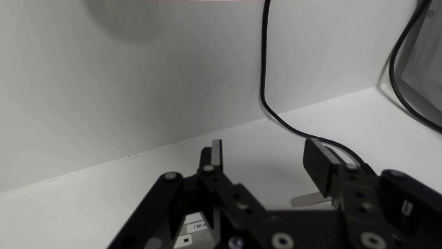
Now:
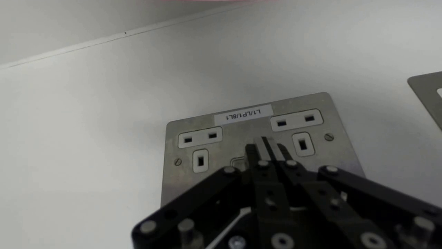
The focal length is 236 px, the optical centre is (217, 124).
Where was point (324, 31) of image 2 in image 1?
[251, 161]
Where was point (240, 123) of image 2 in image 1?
[201, 230]
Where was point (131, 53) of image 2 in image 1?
[133, 174]
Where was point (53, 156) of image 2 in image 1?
out of view
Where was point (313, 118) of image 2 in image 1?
hidden
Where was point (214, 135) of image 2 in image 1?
[187, 239]
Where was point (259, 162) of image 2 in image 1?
on the gripper
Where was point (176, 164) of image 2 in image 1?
out of view
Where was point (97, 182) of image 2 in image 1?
out of view
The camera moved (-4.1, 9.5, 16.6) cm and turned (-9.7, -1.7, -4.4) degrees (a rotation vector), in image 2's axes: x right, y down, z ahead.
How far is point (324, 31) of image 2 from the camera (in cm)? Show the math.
Same point in image 1: (251, 161)
Lens distortion: small
Corrected for the turn = (251, 161) rotated by (9.7, 1.7, 4.4) degrees = (256, 124)
Shift in y = 124 - 31 = 93 px
Pixels from centre = 124 - 124 = 0 px
Depth = (focal length × move down - pixels from centre × move ahead) / shift = (236 × 9.5 - 0 × 16.6) / 93 = (2242 - 0) / 93 = 2242 / 93 = 24.1 cm
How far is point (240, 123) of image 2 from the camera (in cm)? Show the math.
Same point in image 1: (201, 230)
Lens distortion: small
Corrected for the turn = (201, 230) rotated by (9.7, 1.7, 4.4) degrees = (203, 184)
Shift in y = 184 - 123 = 61 px
Pixels from centre = 184 - 124 = 60 px
Depth = (focal length × move down - pixels from centre × move ahead) / shift = (236 × 9.5 - 60 × 16.6) / 61 = (2242 - 996) / 61 = 1246 / 61 = 20.4 cm
